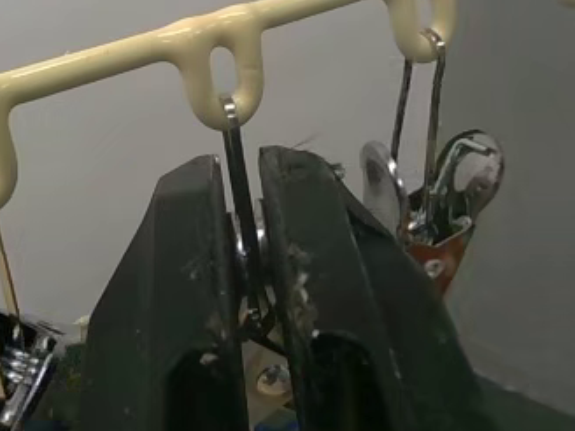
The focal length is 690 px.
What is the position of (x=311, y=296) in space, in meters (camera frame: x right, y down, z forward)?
(0.002, 0.008, 0.071)

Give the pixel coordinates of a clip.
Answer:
[242,219]

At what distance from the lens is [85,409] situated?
6.5 cm

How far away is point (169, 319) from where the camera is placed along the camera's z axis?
69 millimetres

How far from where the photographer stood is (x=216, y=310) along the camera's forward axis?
71 millimetres

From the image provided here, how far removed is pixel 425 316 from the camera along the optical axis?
72 mm

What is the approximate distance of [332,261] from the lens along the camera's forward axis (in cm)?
7.5

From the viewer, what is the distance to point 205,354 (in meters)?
0.067

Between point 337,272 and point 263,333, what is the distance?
0.099ft

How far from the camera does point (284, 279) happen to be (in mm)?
74

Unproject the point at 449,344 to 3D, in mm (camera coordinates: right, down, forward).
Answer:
(15, 12, 71)

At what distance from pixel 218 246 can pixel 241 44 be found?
0.046 m

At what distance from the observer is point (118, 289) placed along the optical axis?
0.077m
